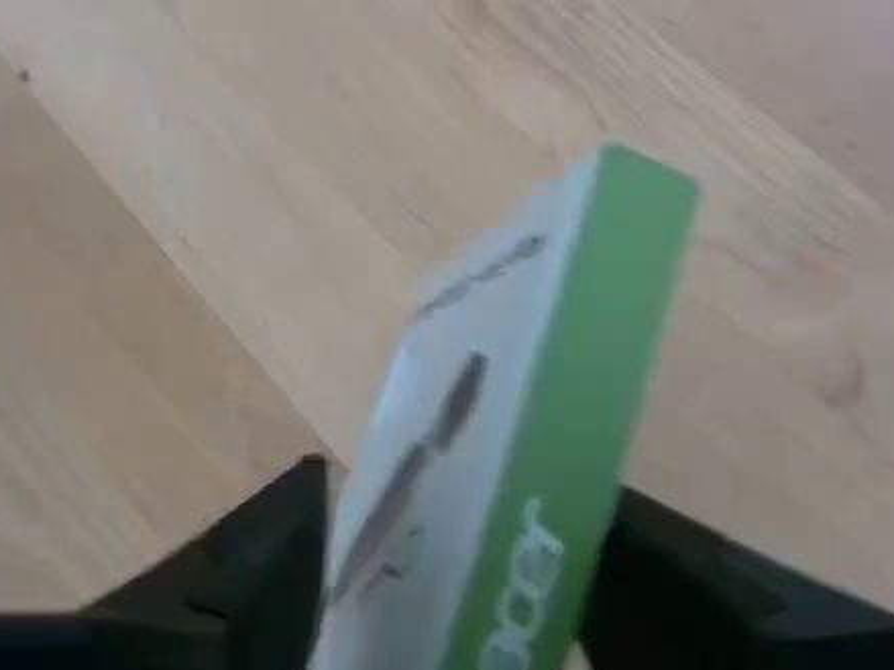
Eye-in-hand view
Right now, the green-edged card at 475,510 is 1.3 in from the gripper tips.
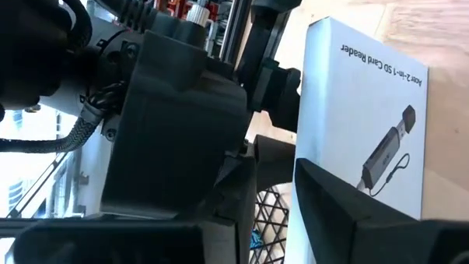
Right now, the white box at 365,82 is 2.5 in from the gripper tips.
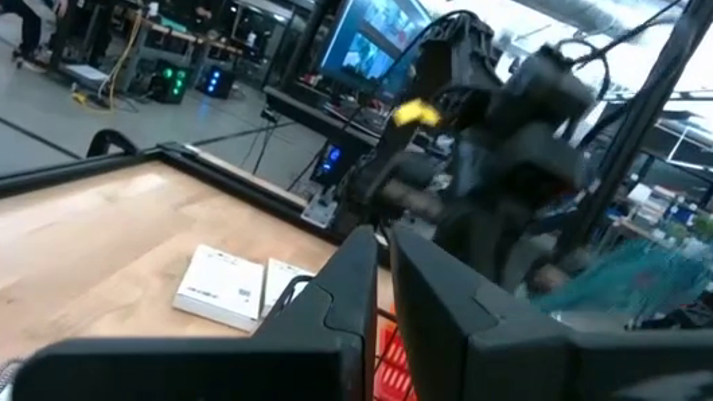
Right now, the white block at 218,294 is 14.8 in from the gripper tips.
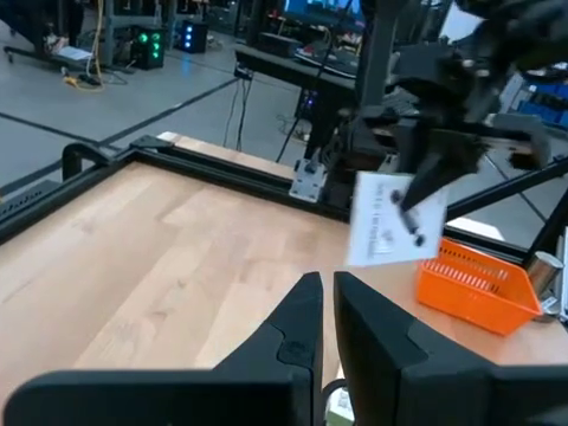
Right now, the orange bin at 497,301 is 17.5 in from the gripper tips.
